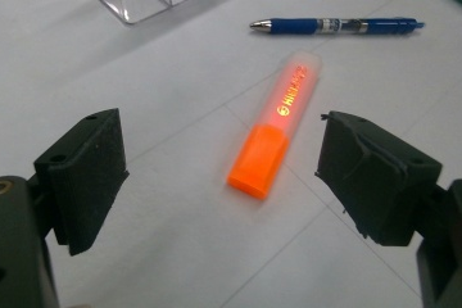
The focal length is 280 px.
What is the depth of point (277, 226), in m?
0.153
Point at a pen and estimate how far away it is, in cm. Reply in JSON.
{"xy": [399, 25], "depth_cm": 23.0}
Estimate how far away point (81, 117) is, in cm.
18.3
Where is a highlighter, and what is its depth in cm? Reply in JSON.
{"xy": [259, 158], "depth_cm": 15.8}
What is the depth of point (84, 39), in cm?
21.9
